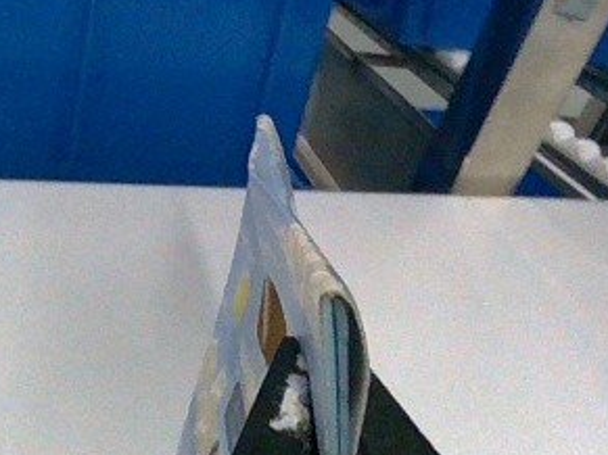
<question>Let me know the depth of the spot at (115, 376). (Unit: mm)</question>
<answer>304 mm</answer>
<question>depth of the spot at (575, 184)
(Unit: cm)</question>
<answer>67.9 cm</answer>
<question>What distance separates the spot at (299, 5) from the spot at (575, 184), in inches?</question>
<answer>13.2 in</answer>
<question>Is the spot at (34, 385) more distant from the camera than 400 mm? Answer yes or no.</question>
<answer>no</answer>
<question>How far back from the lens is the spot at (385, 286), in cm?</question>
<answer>38.2 cm</answer>
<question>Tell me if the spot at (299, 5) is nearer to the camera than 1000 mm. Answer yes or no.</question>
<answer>yes</answer>
